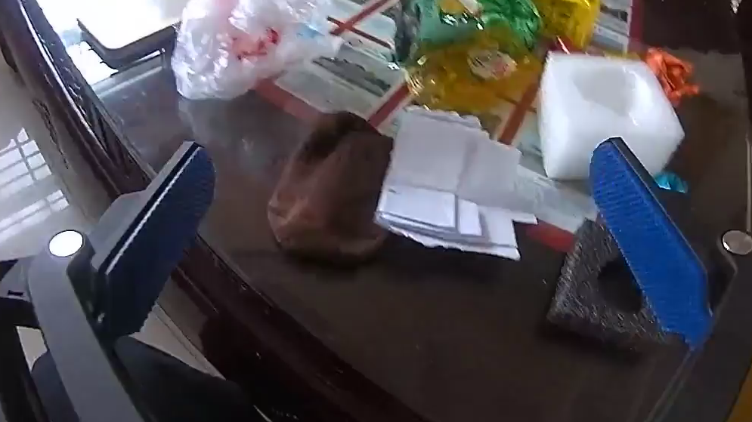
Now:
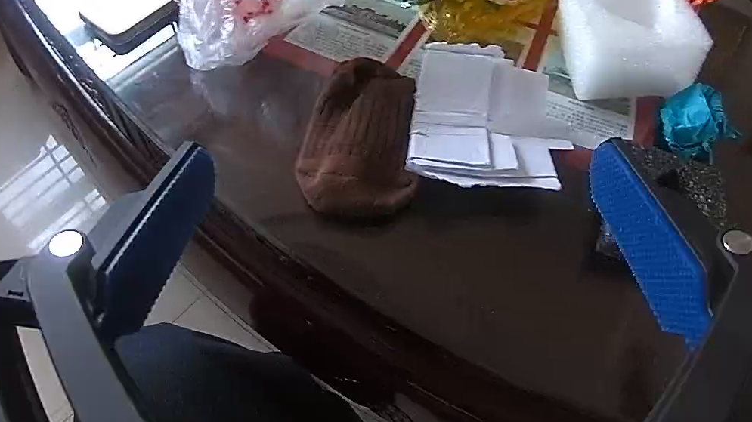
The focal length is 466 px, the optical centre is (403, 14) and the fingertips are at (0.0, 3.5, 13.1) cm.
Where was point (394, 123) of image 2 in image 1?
[368, 177]
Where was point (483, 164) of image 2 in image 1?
[447, 227]
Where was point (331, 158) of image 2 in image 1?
[303, 202]
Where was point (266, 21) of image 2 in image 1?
[259, 62]
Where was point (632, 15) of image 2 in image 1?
[609, 102]
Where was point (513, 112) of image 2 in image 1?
[483, 182]
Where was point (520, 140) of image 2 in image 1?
[486, 208]
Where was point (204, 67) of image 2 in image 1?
[193, 96]
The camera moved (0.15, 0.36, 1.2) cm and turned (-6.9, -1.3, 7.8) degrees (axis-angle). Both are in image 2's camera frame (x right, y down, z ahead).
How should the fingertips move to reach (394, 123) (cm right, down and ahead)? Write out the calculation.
Same point in image 1: (368, 177)
Lens distortion: small
With the camera's turn undone = (368, 177) rotated by (6.9, 1.3, -7.8) degrees = (398, 119)
Parallax in x = 398 - 394 = 4 px, too small to triangulate
Depth by eye: about 24.2 cm
Right of the camera = (x - centre x) * depth / focal length = (394 - 403) * 24.2 / 466 = -0.5 cm
Down from the camera = (y - centre y) * depth / focal length = (123 - 14) * 24.2 / 466 = 5.7 cm
From the fingertips = (right, down, depth) - fingertips = (-0.5, 5.7, 24.2) - (0.0, 3.5, 13.1) = (-0.5, 2.2, 11.1) cm
Between the fingers? no
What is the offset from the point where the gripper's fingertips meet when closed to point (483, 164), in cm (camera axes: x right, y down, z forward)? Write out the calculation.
Same point in image 1: (447, 227)
Lens distortion: too large to triangulate
Depth by eye: about 21.0 cm
Right of the camera: about 3.8 cm
Down from the camera: about 7.1 cm
From the fingertips = (right, down, depth) - fingertips = (3.8, 7.1, 21.0) - (0.0, 3.5, 13.1) = (3.8, 3.6, 7.9) cm
Between the fingers? no
